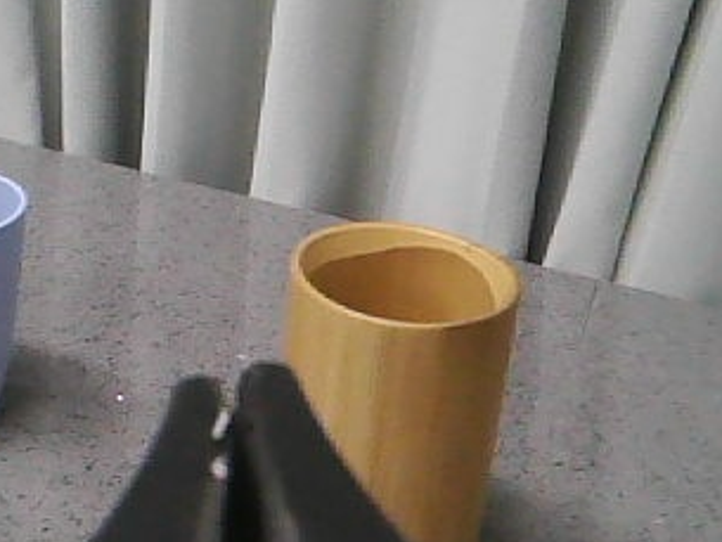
sensor-to-point at (316,209) distance (m) = 0.793
shallower of the point at (422,110) and the point at (460,396) = point at (460,396)
the point at (540,209) z distance from camera (m) = 0.761
the point at (110,505) depth (m) = 0.479
